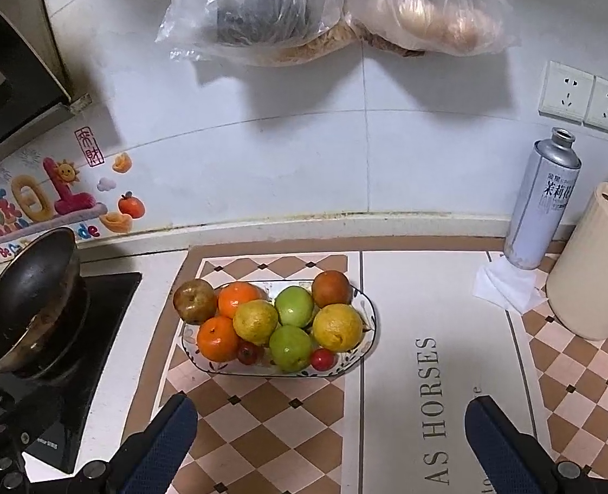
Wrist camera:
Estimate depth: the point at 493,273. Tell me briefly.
The estimated depth of the point at 493,273 from the camera is 47.3 centimetres.
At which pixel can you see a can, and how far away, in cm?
544,196, 39.1 centimetres
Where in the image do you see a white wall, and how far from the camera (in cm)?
278,153, 50.1 centimetres
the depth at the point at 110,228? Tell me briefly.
The point at 110,228 has a depth from the camera of 63.5 centimetres.
